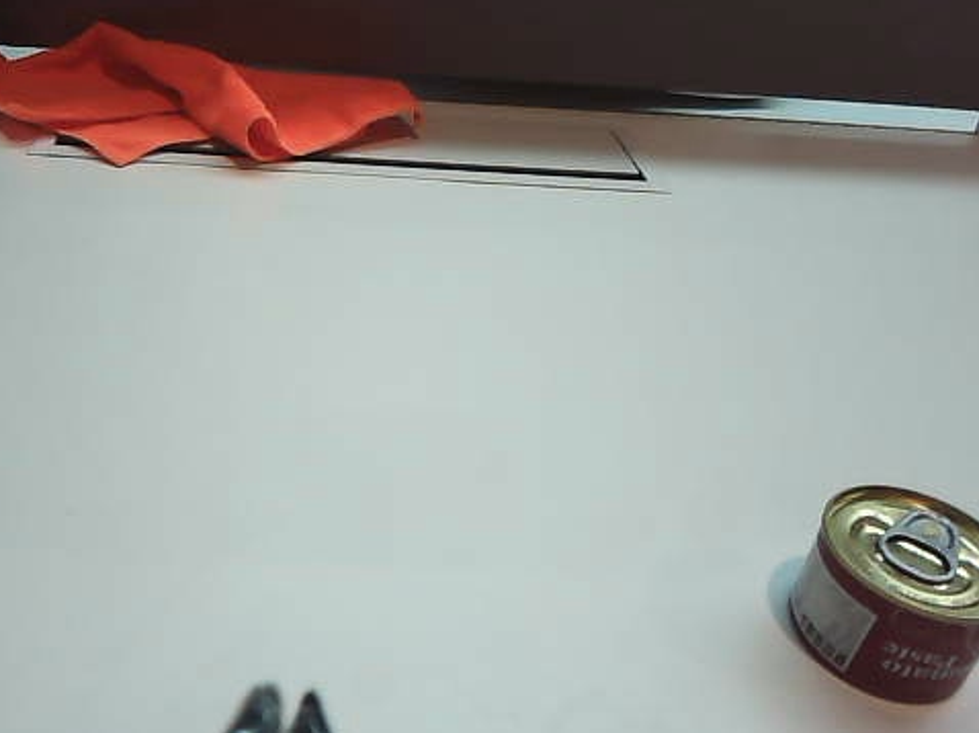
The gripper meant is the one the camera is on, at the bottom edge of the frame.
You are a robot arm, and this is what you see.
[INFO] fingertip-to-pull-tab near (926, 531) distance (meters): 0.256
